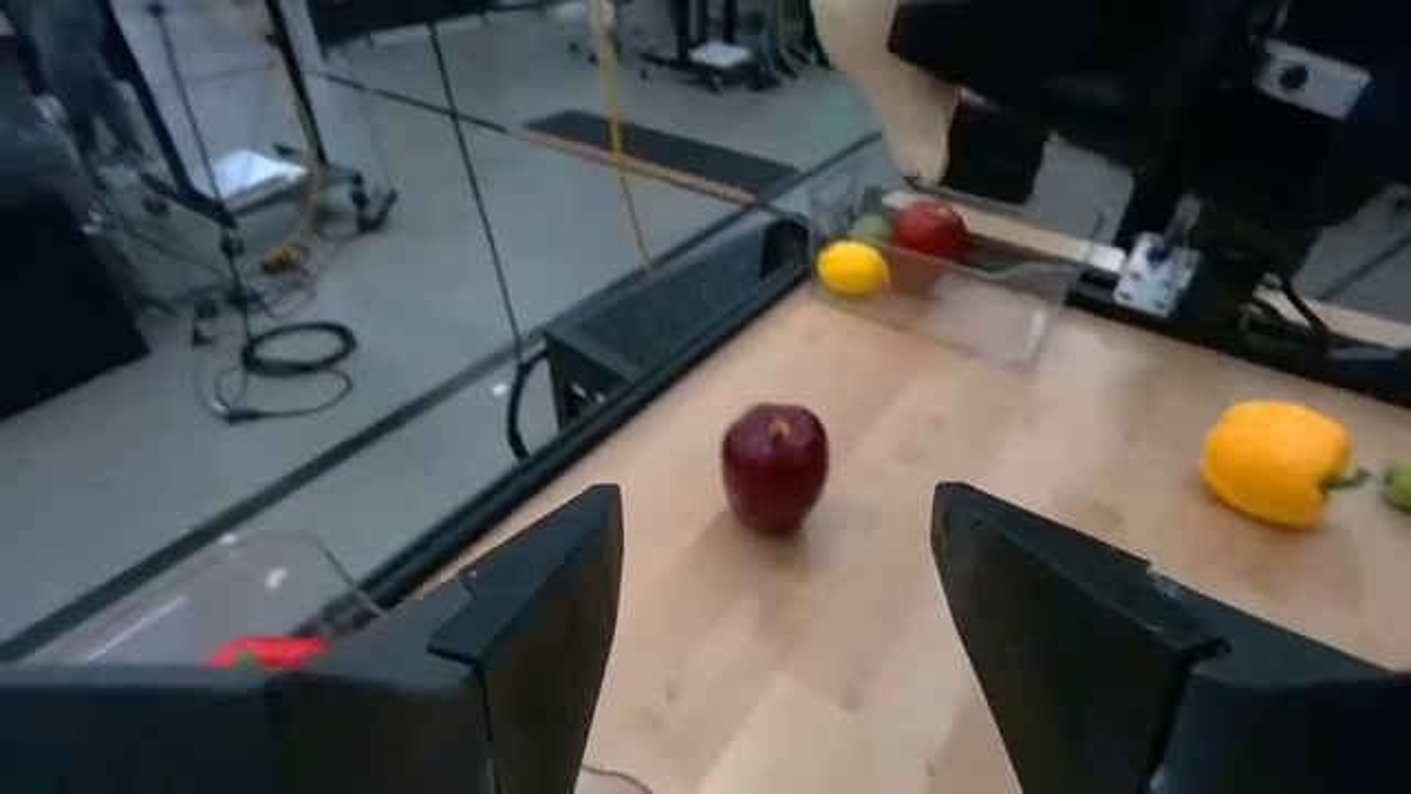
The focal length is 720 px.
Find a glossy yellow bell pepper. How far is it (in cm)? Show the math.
Pixel: (1275, 453)
Endpoints: (1261, 519), (1305, 408)
Size in the image = sqrt((1305 - 1261)**2 + (519 - 408)**2) = 119 px
Real size ~ 8.1 cm
Depth = focal length * real size / size in the image = 720 * 8.1 / 119 = 49.0 cm
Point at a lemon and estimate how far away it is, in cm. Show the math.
Pixel: (849, 261)
Endpoints: (816, 269), (887, 269)
Size in the image = 887 - 816 = 71 px
Real size ~ 7.0 cm
Depth = focal length * real size / size in the image = 720 * 7.0 / 71 = 71.0 cm
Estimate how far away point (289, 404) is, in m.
1.88
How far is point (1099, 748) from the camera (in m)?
0.07
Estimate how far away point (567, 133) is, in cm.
354.1
